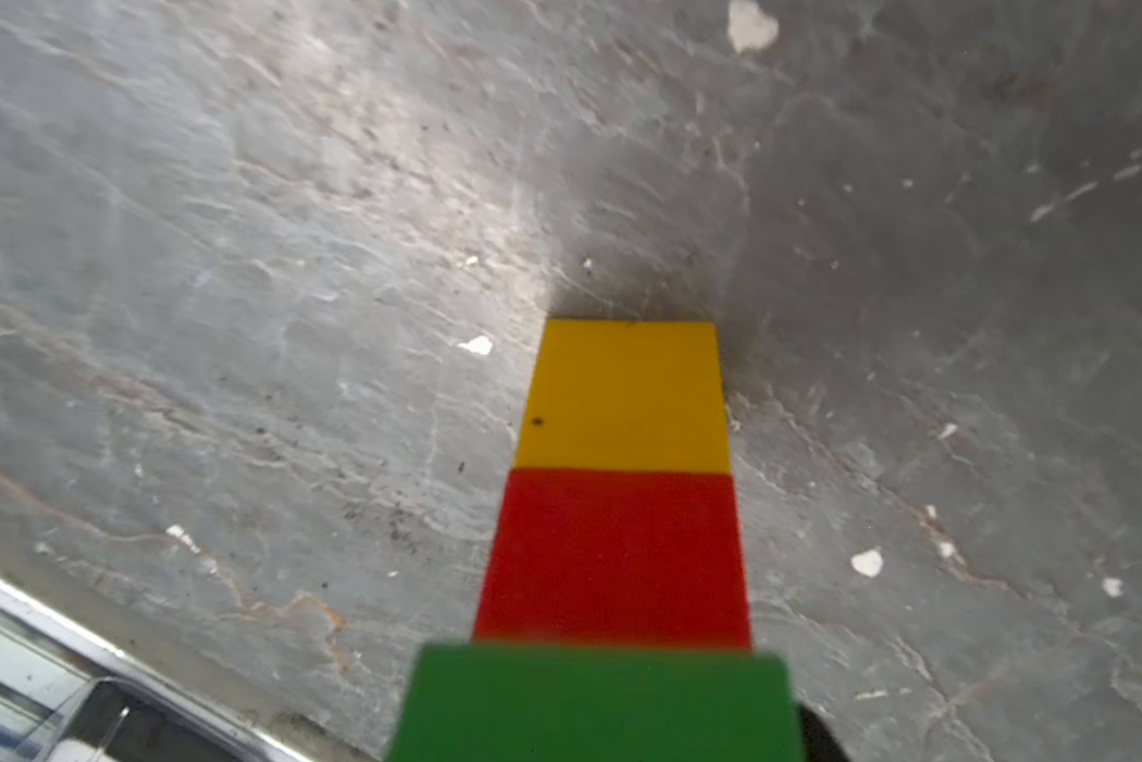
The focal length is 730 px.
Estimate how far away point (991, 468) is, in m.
0.150
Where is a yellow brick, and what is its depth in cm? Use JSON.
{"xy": [623, 398], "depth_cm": 11.7}
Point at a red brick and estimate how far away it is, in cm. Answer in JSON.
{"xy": [612, 563], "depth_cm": 9.3}
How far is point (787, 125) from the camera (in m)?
0.117
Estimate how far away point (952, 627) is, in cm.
17.4
